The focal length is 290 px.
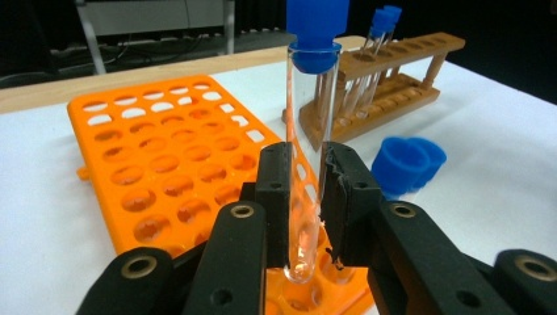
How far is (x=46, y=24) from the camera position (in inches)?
64.85

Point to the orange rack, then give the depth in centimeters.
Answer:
(163, 163), 18.6 centimeters

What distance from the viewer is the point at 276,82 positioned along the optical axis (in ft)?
1.309

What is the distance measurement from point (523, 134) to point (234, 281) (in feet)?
1.497

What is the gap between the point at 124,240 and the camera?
0.454 feet

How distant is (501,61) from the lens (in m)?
0.851

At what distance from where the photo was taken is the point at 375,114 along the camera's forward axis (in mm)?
332

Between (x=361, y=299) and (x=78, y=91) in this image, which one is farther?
(x=78, y=91)

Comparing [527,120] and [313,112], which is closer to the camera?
[313,112]

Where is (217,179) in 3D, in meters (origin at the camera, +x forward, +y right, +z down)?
(0.181, -0.039, 0.013)

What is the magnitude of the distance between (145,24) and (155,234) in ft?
5.540

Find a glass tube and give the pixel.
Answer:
[309, 125]

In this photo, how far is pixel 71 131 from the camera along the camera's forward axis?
0.268m

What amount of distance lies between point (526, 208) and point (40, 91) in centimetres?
54.5

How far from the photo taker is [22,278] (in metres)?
0.166

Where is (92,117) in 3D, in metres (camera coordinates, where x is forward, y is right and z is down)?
(0.212, -0.139, -0.030)

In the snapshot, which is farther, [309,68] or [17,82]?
[17,82]

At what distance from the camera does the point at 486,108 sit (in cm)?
41.4
